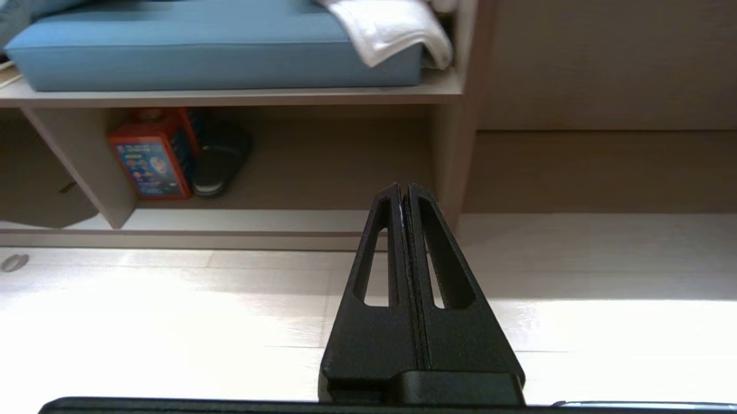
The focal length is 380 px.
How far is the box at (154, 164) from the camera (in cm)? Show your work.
Actual span ≈ 20.4 cm
Opposite edges: (143, 119), (164, 199)
Apparent span = √((164 − 143)² + (199 − 119)²) = 83 px
Distance from the camera = focal length × actual span ÷ apparent span = 380 × 20.4 ÷ 83 = 93.4 cm
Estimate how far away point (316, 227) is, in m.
0.912
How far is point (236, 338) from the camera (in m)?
0.802
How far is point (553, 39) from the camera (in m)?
1.070
